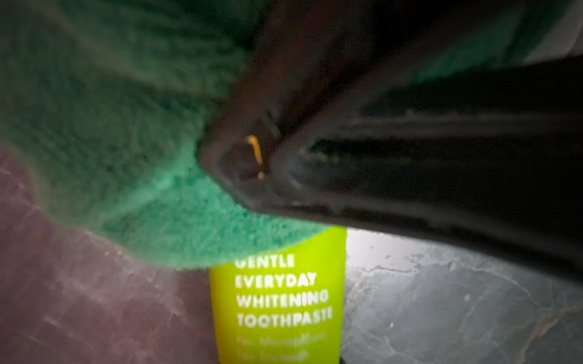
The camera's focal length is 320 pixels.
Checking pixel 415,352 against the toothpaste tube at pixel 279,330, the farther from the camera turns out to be pixel 415,352.
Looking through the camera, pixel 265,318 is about 0.07 m away.
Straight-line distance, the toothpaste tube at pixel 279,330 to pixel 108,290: 0.05 m.
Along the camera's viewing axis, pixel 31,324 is 0.09 m out.
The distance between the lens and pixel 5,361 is 0.09 m.
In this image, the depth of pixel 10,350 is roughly 0.09 m.
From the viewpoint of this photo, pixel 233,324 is 0.07 m away.
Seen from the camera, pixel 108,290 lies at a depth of 0.09 m.
